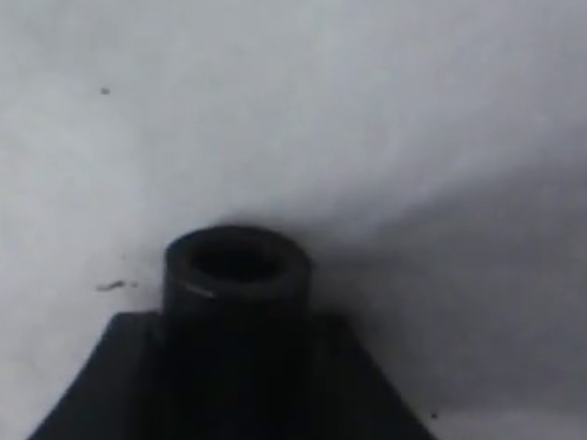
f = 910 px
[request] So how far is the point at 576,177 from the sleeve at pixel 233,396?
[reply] 4.5cm or so.
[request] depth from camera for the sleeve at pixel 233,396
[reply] Close to 10.5cm.
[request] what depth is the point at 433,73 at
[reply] The point at 433,73 sits about 10.0cm away.
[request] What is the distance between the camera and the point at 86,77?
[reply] The camera is 11.1cm from the point at 86,77.
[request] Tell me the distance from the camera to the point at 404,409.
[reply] 9.6cm from the camera.
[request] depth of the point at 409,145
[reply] Maybe 10.4cm.
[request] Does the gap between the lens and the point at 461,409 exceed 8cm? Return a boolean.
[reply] true
